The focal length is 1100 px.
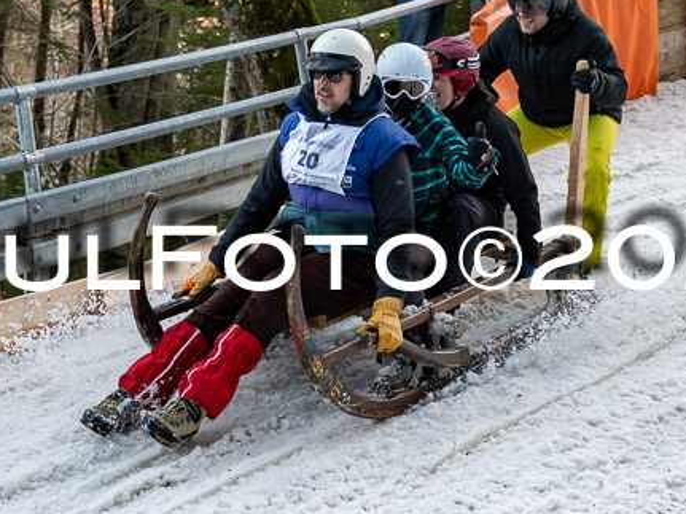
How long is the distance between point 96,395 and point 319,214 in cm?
136

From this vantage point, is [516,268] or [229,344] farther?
[516,268]

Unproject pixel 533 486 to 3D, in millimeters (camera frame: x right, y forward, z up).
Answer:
(719, 4157, -862)

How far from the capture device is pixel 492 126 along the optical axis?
5340mm

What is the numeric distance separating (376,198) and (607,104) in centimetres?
195

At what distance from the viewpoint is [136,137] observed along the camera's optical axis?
19.6 feet

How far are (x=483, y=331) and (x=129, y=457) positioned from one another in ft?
6.58

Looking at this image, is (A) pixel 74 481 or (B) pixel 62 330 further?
(B) pixel 62 330

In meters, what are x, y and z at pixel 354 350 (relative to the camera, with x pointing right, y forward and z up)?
(0.04, 4.44, -0.38)

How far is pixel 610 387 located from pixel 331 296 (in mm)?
1330

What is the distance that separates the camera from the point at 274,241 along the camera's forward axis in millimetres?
4928

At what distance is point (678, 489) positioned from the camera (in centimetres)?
408

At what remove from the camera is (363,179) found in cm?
468

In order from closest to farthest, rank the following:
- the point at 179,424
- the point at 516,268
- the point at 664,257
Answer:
1. the point at 179,424
2. the point at 516,268
3. the point at 664,257

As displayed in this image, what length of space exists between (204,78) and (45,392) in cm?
806

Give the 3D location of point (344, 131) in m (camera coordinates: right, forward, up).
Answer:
(0.01, 4.67, 0.54)

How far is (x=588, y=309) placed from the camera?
580 cm

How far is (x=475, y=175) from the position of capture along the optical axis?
4.87m

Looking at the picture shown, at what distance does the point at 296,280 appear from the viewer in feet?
14.0

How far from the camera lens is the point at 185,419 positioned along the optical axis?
14.1 ft

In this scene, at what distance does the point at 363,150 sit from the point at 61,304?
2107 mm

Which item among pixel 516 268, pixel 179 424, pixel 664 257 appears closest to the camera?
pixel 179 424

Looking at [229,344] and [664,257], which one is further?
[664,257]
